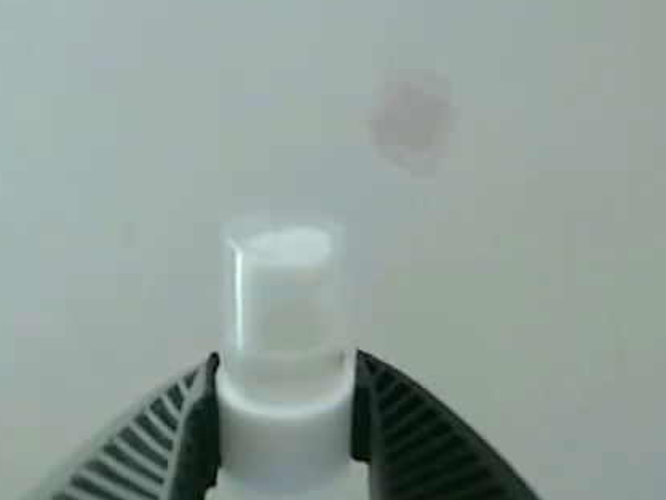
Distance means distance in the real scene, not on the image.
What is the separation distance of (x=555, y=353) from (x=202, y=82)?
33.3 centimetres

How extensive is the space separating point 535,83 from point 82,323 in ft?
1.23

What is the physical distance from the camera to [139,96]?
49.1 cm

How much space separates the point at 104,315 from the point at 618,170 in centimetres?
39.4

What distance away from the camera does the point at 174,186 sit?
51.2 cm

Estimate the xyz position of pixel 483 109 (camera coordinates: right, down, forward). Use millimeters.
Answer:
(107, -100, 514)

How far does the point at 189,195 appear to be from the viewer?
514 mm

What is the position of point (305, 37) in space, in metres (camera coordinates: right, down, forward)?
(-0.018, -0.144, 0.488)

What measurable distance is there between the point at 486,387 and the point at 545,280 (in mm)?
96

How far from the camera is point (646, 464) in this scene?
0.59m

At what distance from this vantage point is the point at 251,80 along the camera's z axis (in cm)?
49.3

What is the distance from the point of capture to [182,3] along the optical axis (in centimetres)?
47.3

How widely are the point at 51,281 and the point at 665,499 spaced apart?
518 millimetres

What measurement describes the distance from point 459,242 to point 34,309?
320 mm

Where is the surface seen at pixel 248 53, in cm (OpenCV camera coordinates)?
(-5.7, -13.3, 48.7)

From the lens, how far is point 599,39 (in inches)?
19.98

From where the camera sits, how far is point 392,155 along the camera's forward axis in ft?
1.70

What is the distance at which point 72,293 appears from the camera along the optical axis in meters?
0.53
